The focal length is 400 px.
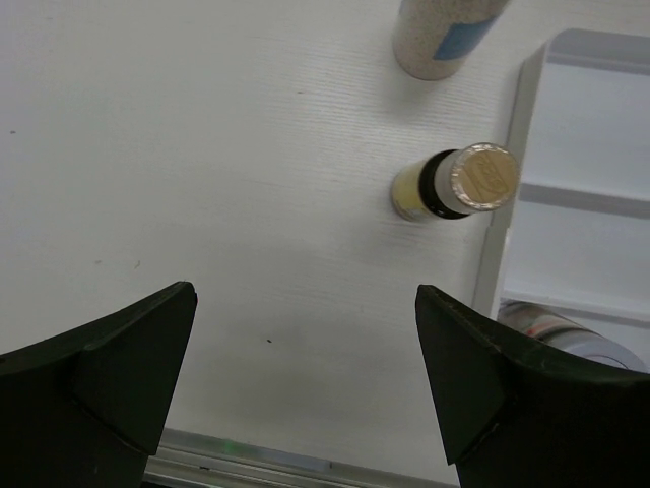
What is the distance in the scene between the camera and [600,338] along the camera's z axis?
218mm

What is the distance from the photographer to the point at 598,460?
56 millimetres

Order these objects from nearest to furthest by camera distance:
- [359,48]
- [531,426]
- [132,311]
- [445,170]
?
[531,426], [132,311], [445,170], [359,48]

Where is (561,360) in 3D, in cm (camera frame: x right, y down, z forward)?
(4.8, 2.2, 7.7)

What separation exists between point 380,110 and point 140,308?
0.248 m

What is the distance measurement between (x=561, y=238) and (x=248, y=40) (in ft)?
0.931

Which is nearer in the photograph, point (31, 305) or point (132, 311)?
point (132, 311)

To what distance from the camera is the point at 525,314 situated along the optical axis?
0.924 ft

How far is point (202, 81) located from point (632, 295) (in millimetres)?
369

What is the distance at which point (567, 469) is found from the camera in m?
0.062

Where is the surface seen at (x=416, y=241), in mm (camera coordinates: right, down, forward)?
(78, -5, 312)

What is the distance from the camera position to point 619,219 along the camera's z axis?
29.4cm

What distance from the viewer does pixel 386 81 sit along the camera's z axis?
0.997ft

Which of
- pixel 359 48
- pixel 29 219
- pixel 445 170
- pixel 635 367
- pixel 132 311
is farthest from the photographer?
pixel 29 219

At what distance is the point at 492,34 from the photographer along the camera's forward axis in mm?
295

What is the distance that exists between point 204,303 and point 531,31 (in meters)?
0.329

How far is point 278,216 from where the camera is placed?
1.046ft

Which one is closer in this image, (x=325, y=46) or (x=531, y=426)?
(x=531, y=426)

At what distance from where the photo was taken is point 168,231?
0.327 meters

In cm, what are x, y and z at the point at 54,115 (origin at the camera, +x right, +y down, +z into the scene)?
(-21.7, -10.9, 32.6)

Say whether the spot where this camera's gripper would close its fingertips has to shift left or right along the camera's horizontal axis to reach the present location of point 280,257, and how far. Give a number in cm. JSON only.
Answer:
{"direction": "left", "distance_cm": 2.4}

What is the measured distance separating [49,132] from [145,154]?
85 mm

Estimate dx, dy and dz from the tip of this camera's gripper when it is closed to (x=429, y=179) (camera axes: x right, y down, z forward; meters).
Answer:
(0.061, -0.051, 0.049)

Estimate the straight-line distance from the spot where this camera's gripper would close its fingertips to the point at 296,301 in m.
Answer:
0.177

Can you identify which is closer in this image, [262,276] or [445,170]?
[445,170]

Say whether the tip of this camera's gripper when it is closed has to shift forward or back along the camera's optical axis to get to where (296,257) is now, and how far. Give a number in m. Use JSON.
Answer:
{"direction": "forward", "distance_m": 0.171}

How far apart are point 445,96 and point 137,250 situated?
27.5 centimetres
